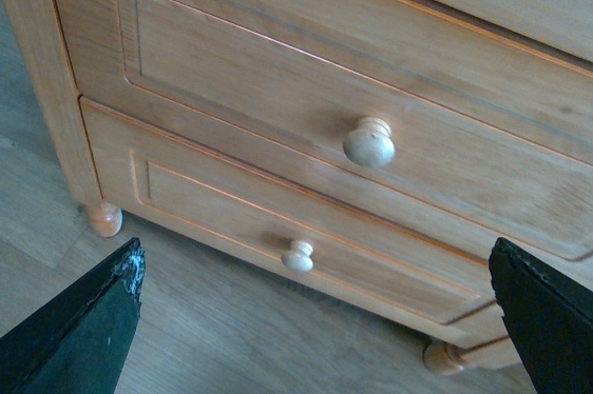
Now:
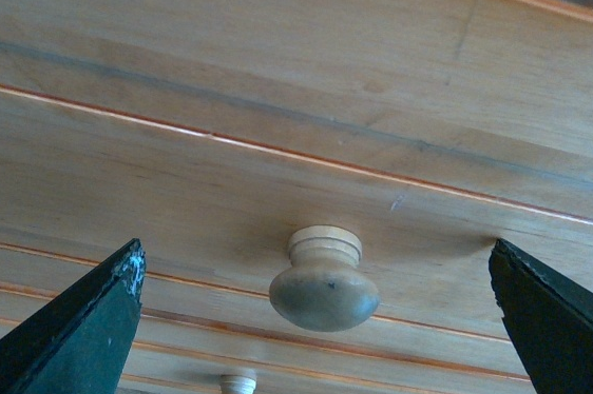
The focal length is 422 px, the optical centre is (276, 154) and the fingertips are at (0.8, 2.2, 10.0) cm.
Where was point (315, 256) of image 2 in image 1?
[368, 126]
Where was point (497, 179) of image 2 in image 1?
[454, 100]
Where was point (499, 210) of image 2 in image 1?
[456, 117]
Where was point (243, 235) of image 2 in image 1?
[333, 119]
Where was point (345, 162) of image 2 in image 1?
[387, 82]
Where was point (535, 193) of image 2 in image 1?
[471, 109]
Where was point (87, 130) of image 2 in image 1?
[281, 54]
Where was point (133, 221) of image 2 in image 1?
[282, 105]
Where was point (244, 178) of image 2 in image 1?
[341, 85]
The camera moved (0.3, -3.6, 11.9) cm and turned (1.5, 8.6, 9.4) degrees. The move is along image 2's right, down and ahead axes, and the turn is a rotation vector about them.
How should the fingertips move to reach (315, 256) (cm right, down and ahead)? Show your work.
In image 1: (368, 126)
Lens distortion: small
Without the rotation = (368, 126) rotated by (-1.5, -8.6, -9.4) degrees = (299, 128)
Disparity in y = 128 - 256 = -128 px
Pixels from centre = 128 - 154 = -26 px
Depth = (focal length * move down - pixels from centre * move ahead) / disparity = (422 * (-3.6) - (-26) * 11.9) / (-128) = (-1519.2 - (-309.4)) / (-128) = -1209.8 / (-128) = 9.5 cm
Right of the camera = (x - centre x) * depth / focal length = (315 - 276) * 9.5 / 422 = 0.9 cm
Down from the camera = (y - centre y) * depth / focal length = (256 - 154) * 9.5 / 422 = 2.3 cm
From the fingertips = (right, down, depth) - fingertips = (0.9, 2.3, 9.5) - (0.8, 2.2, 10.0) = (0.1, 0.1, -0.5) cm
Between the fingers? yes
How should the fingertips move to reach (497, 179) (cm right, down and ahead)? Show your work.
In image 1: (454, 100)
Lens distortion: small
Without the rotation = (454, 100) rotated by (-1.5, -8.6, -9.4) degrees = (374, 92)
Disparity in x = 374 - 497 = -123 px
Pixels from centre = 374 - 276 = 98 px
Depth = (focal length * move right - pixels from centre * move ahead) / disparity = (422 * 0.3 - 98 * 11.9) / (-123) = (126.6 - 1166.2) / (-123) = -1039.6 / (-123) = 8.5 cm
Right of the camera = (x - centre x) * depth / focal length = (497 - 276) * 8.5 / 422 = 4.5 cm
Down from the camera = (y - centre y) * depth / focal length = (179 - 154) * 8.5 / 422 = 0.5 cm
From the fingertips = (right, down, depth) - fingertips = (4.5, 0.5, 8.5) - (0.8, 2.2, 10.0) = (3.7, -1.7, -1.5) cm
Between the fingers? no
